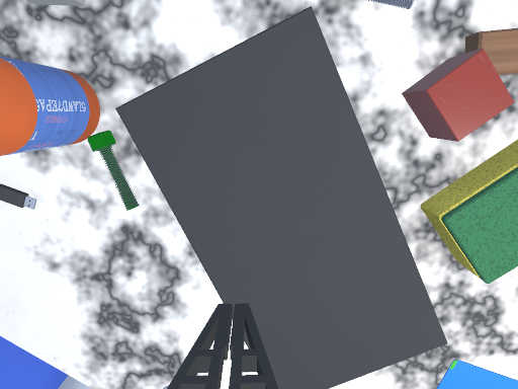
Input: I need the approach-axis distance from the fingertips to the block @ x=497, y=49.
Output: 10.2 centimeters
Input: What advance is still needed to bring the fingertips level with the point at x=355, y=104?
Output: 12.0 centimeters
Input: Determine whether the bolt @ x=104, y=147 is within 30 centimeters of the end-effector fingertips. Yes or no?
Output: Yes
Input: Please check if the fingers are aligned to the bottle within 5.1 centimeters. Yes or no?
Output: No
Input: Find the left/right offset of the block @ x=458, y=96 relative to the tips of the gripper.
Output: Right by 12.4 centimeters
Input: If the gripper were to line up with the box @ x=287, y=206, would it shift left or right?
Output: Right
